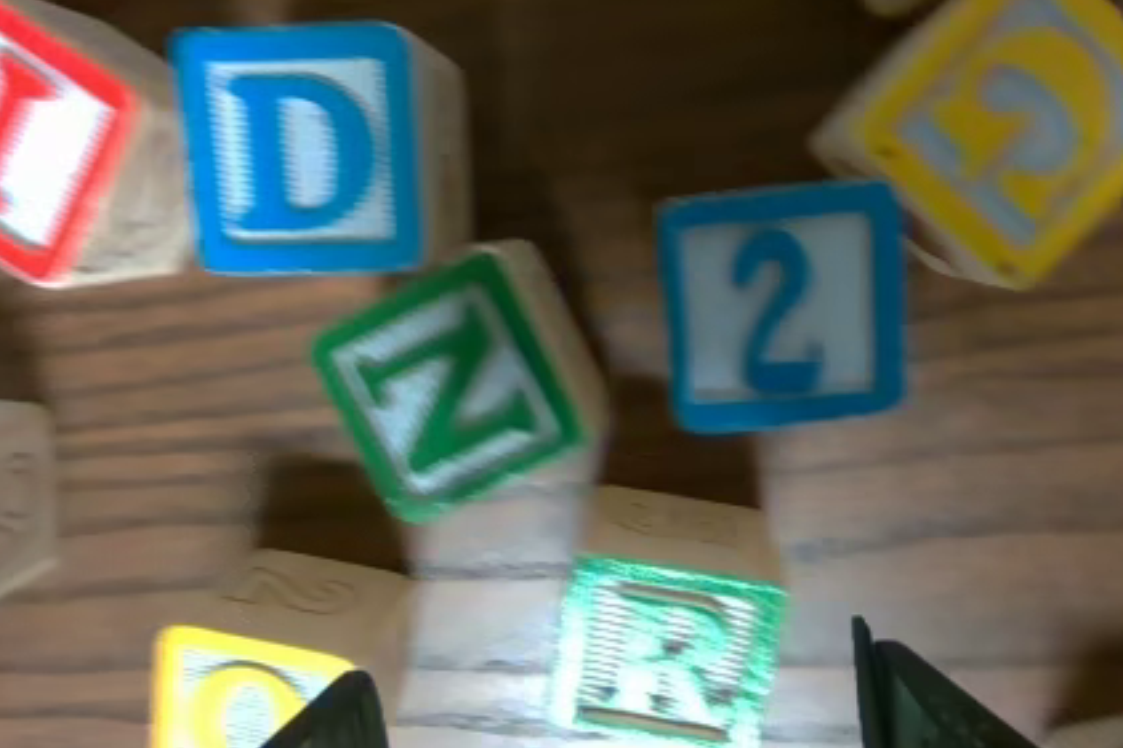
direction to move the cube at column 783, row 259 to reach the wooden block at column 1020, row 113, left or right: right
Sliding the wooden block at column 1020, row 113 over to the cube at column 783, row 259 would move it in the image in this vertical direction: down.
